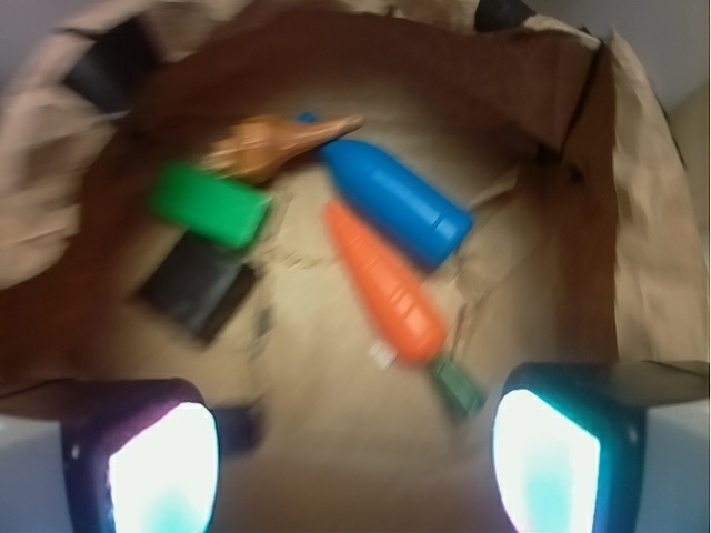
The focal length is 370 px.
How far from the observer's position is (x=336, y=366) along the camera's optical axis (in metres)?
0.194

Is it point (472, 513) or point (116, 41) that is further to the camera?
point (472, 513)

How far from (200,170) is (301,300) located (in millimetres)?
91

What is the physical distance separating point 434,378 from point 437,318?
3.2cm

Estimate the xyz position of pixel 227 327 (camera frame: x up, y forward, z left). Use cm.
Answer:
(-3.0, 19.6, 5.9)

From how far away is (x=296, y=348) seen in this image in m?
0.196

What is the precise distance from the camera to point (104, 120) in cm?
14.1

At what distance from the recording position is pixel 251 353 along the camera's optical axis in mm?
195

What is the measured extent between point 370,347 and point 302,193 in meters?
0.094

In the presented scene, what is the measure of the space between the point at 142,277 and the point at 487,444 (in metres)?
0.204

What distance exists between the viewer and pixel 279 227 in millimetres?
207

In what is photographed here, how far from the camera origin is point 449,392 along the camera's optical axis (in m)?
0.178

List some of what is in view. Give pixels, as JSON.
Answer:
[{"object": "carrot", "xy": [383, 284]}]

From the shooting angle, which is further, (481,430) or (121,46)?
(481,430)

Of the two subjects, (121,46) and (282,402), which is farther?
(282,402)

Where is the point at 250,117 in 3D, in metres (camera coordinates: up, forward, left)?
(0.089, 0.208, 0.050)

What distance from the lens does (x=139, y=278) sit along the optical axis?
197mm

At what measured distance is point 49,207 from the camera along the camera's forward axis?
0.428ft
